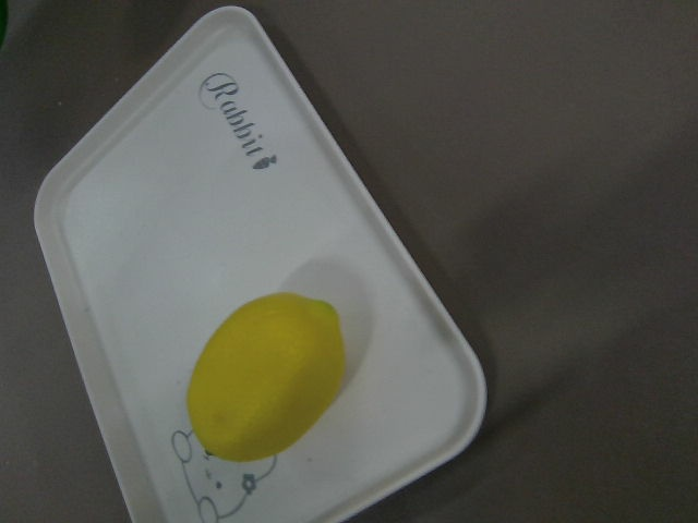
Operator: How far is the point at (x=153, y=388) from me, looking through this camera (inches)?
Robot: about 12.5 in
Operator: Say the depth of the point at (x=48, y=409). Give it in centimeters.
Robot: about 35.7 cm
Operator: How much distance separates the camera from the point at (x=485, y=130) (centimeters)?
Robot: about 25.4 cm
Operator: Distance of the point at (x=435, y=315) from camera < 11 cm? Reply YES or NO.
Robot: NO
